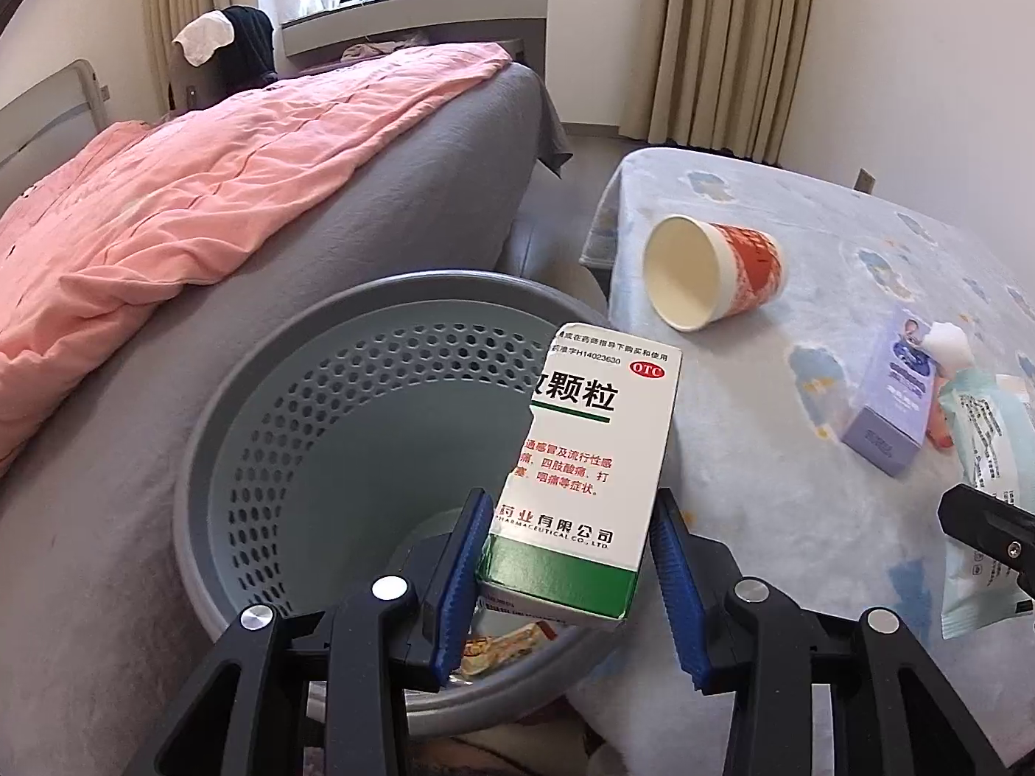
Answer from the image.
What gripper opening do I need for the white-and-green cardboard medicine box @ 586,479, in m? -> 0.035m
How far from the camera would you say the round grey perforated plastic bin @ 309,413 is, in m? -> 0.285m
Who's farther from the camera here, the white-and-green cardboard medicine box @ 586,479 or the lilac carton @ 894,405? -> The lilac carton
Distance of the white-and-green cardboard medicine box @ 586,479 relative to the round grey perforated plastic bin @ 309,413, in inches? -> 10.2in
